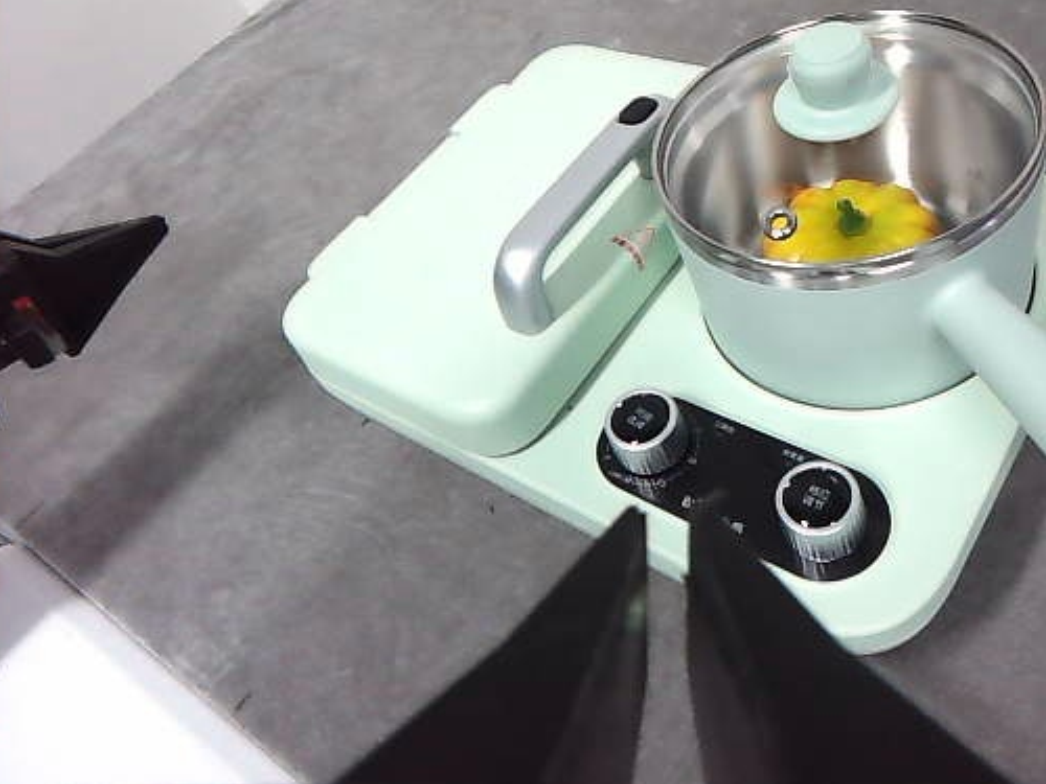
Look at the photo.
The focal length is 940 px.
Distance from the pumpkin at (854, 222) to the lid at (837, 74) in inches? Return JSON.
=> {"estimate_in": 2.7}
Guess how far the pumpkin is from the lens. Measure in inches. Return JSON.
=> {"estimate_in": 15.7}
Find the distance between the steamer and the camera. Measure in inches. Return JSON.
=> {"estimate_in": 14.4}
Determine the length of the lid. Measure in inches. Return JSON.
=> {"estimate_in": 6.1}
